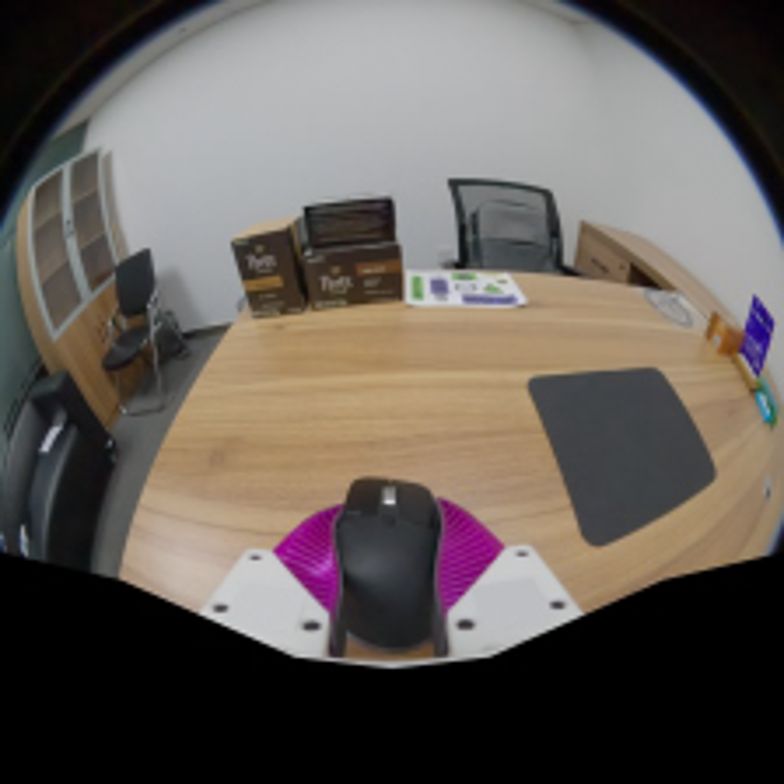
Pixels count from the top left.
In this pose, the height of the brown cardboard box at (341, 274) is 3.5 in.
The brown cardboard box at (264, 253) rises 5.7 in from the work surface.
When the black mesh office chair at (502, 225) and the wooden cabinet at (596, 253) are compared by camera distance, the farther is the wooden cabinet.
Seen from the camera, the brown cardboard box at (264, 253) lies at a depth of 15.4 in.
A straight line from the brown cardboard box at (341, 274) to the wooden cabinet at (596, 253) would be 48.3 in long.
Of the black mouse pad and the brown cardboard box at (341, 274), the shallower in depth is the black mouse pad.
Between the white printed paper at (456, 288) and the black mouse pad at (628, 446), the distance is 14.6 in.
